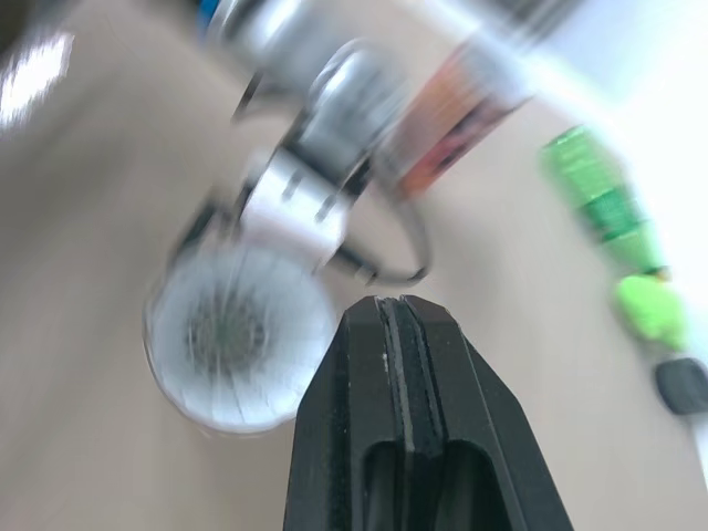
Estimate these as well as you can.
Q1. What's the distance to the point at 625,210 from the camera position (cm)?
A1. 53.7 centimeters

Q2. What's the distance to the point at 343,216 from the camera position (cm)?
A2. 21.6 centimeters

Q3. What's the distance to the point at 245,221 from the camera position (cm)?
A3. 19.6 centimeters

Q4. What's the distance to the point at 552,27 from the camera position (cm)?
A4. 81.6 centimeters

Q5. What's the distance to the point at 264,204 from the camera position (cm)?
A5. 19.5 centimeters

